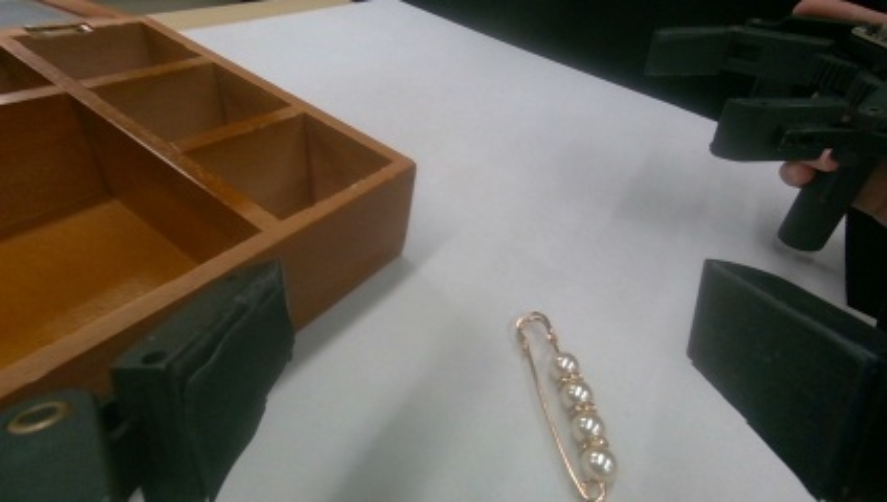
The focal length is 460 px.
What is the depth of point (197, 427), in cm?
6.1
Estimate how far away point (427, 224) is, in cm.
23.7
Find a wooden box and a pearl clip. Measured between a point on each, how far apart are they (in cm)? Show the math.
Wooden box: pixel (183, 176), depth ≈ 15.5 cm
Pearl clip: pixel (578, 398), depth ≈ 17.0 cm
Offset across the image ≈ 16.2 cm
Depth offset = 17.0 - 15.5 = 1.5 cm
Distance = √(offset across the image² + depth offset²) = √(16.2² + 1.5²) = 16.3 cm
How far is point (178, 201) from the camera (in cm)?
16.8
